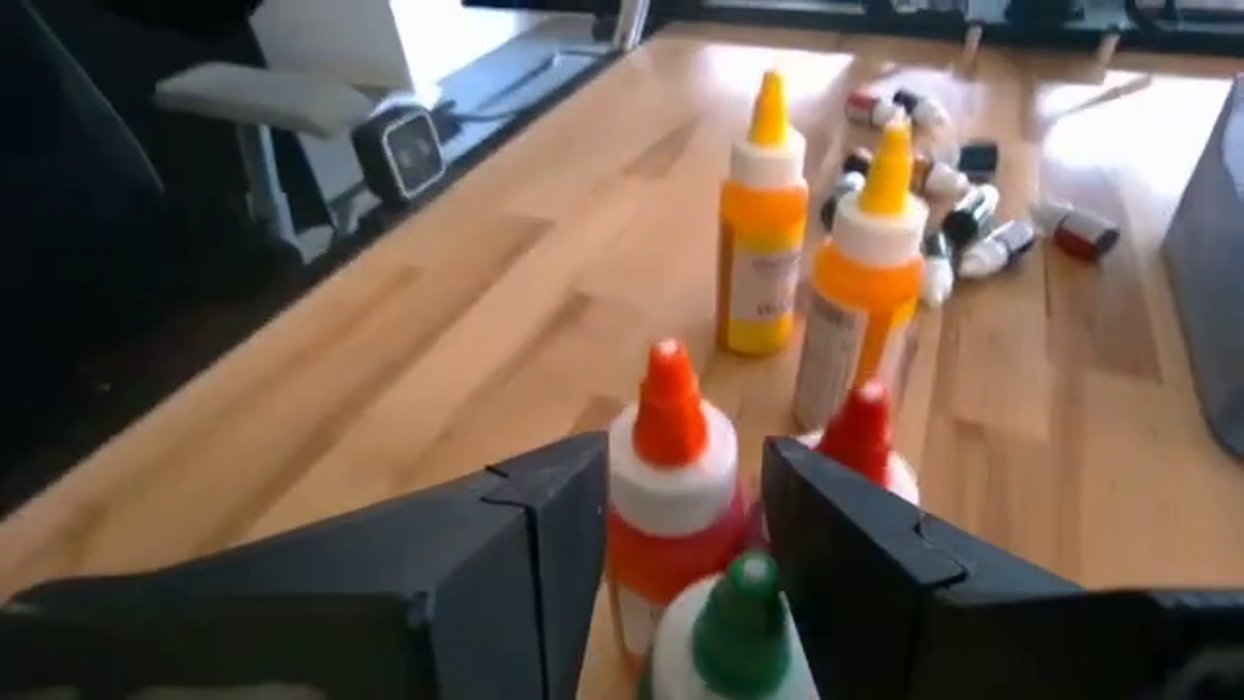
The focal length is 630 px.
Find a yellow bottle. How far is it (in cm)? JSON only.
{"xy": [766, 185], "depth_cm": 23.3}
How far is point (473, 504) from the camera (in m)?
0.068
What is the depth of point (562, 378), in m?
0.283
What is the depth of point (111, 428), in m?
0.275
